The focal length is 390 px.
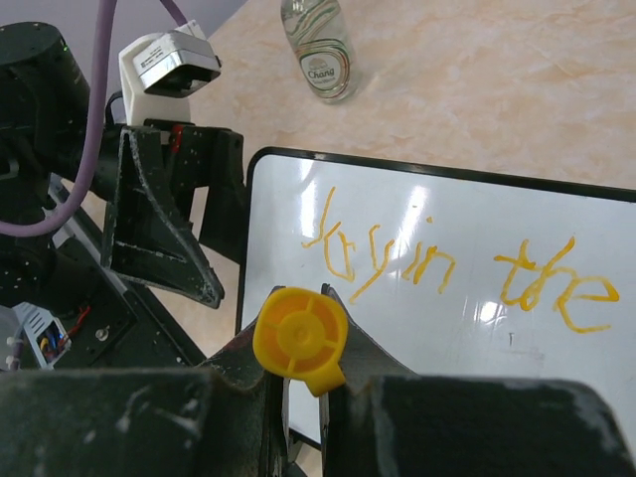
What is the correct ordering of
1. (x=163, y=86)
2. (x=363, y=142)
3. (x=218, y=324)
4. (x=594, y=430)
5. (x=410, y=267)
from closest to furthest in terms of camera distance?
(x=594, y=430) → (x=410, y=267) → (x=163, y=86) → (x=218, y=324) → (x=363, y=142)

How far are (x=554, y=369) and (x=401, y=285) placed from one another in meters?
0.089

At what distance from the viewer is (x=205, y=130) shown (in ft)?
0.967

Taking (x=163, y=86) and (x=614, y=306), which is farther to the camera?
(x=163, y=86)

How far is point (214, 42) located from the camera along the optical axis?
0.675 metres

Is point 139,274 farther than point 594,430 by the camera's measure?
Yes

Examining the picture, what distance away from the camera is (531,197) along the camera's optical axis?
19.7 cm

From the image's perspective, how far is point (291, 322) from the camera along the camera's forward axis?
77 millimetres

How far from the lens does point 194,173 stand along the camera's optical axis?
0.292m

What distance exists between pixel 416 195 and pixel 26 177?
28.5 cm

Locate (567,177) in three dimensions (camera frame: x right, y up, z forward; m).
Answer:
(0.222, 0.057, 0.343)

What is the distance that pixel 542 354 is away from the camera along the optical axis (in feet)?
0.660

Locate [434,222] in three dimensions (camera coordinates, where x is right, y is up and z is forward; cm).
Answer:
(6.7, 1.1, 22.3)

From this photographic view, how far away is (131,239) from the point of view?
26.5 cm

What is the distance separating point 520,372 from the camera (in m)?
0.207

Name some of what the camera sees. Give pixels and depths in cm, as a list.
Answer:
- yellow marker [300, 340]: 7.7 cm
- whiteboard [447, 348]: 22.5 cm

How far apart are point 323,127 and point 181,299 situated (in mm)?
262

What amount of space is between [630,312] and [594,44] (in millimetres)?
355
